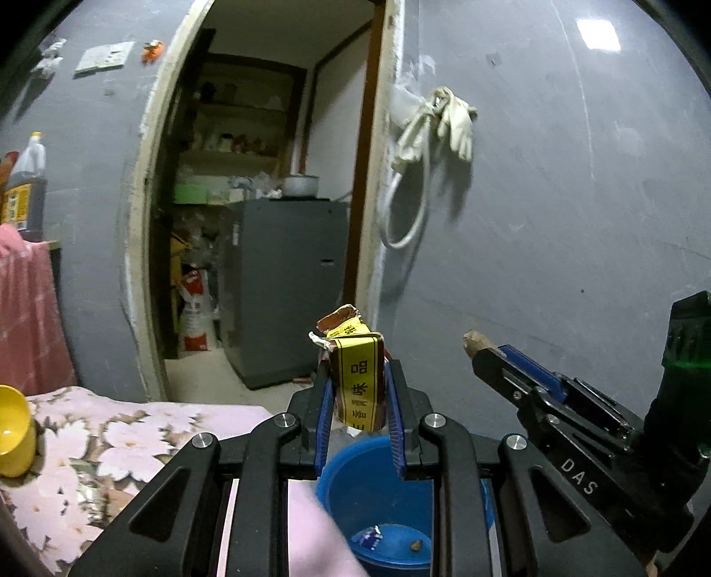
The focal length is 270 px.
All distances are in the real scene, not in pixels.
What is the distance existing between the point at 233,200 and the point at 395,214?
4.577 ft

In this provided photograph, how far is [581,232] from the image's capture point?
17.66 inches

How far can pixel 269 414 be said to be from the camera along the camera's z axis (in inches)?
14.05

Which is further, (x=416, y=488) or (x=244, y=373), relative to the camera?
(x=244, y=373)

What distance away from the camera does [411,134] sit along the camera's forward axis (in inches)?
26.66

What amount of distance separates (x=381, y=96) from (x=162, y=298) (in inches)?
55.79

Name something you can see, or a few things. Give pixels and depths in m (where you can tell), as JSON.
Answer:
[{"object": "grey fridge", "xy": [285, 289], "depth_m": 1.136}, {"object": "tan stub", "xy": [472, 341], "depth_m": 0.155}, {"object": "yellow bowl", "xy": [13, 431]}, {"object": "pink floral cloth", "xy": [111, 435]}, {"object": "hose", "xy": [426, 177], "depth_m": 0.741}, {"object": "blue bucket", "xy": [356, 488], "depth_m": 0.427}]

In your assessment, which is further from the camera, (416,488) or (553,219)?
(553,219)

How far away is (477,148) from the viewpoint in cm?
65.0

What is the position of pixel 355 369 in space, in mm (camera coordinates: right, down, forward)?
(-1, 29, 110)

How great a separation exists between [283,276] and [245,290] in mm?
174

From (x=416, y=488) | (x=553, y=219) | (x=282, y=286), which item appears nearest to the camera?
(x=416, y=488)

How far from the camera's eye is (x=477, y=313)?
2.347 ft

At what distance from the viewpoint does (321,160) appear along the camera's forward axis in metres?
1.498

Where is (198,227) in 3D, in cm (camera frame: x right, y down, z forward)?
(-98.3, -44.8, 145.1)

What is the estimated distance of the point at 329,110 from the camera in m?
1.398

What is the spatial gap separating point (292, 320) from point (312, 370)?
0.308m

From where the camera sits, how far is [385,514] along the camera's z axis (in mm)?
463
